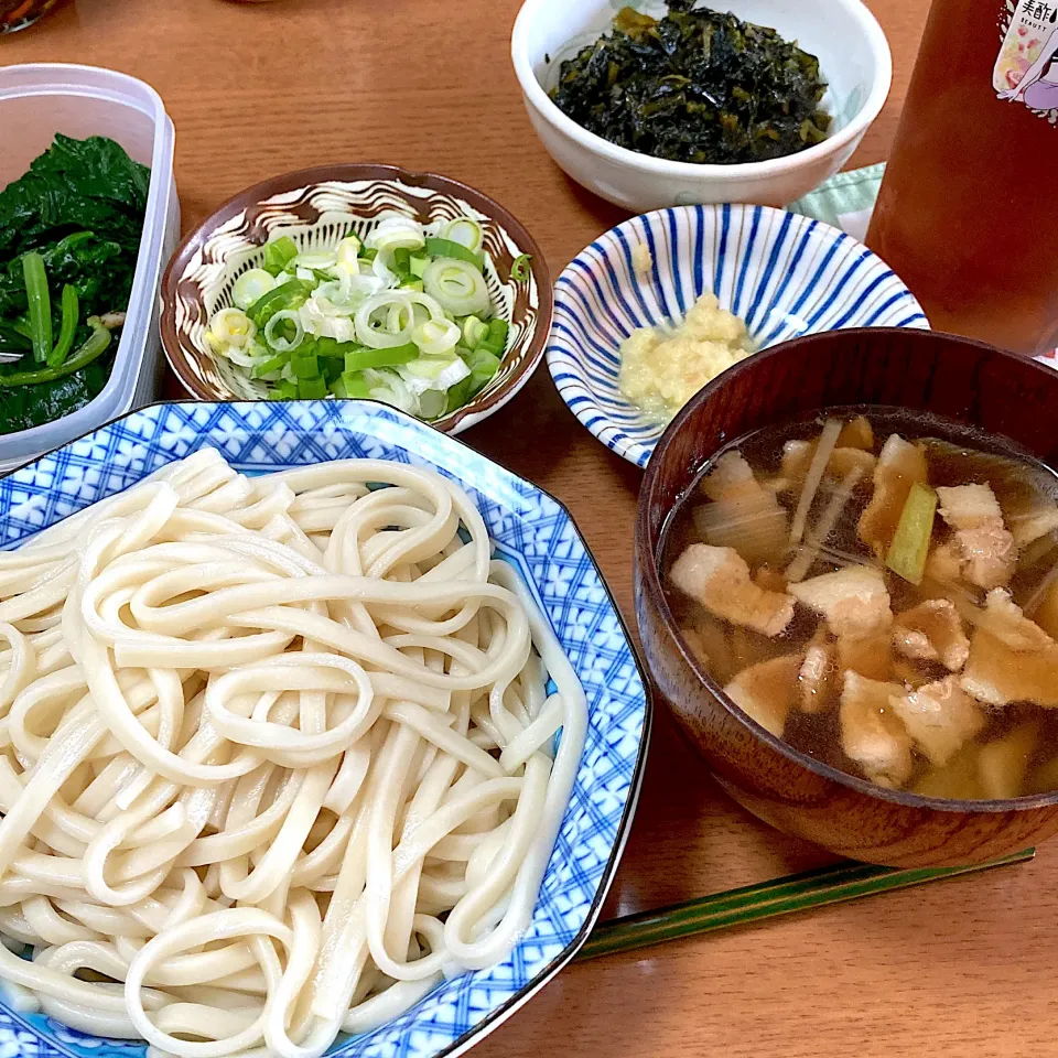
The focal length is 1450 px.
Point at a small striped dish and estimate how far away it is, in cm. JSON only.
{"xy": [693, 265], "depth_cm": 47.2}
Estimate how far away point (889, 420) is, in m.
0.38
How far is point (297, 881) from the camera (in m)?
0.35
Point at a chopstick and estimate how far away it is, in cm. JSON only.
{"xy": [767, 902], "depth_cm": 36.2}
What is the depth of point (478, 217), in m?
0.46
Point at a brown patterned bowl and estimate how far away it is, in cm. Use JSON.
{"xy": [333, 220], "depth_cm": 47.2}
